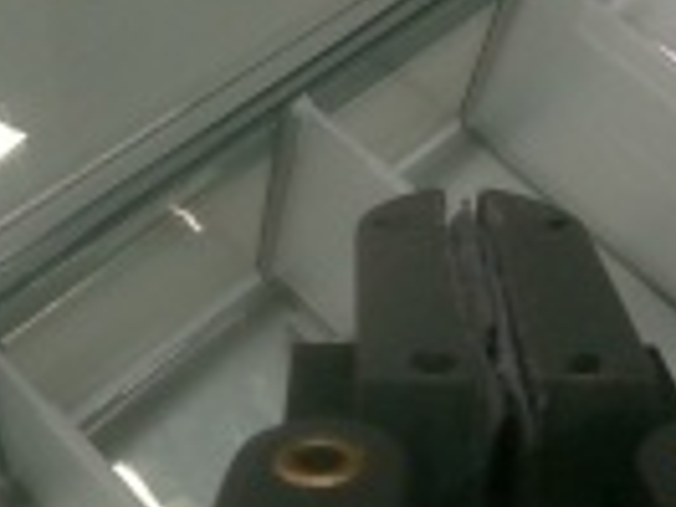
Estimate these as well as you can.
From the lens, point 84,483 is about 11.8 centimetres away.
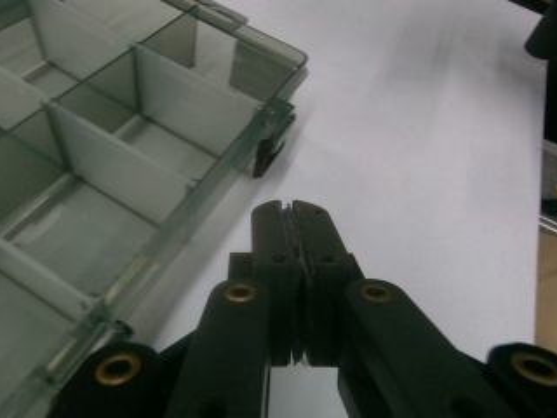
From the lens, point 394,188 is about 20.6 centimetres away.
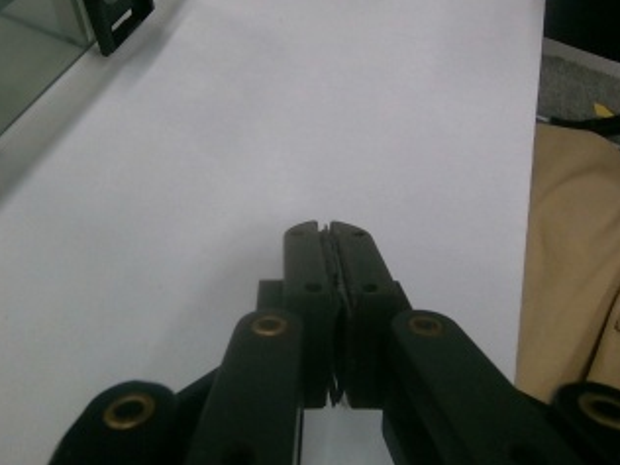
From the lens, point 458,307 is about 11.9 centimetres away.
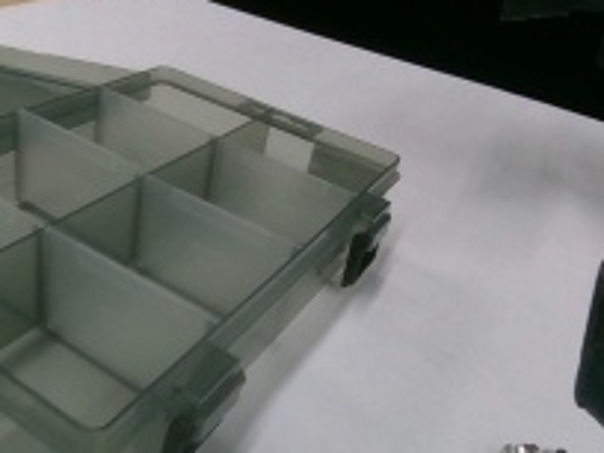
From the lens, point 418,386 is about 22.8 centimetres away.
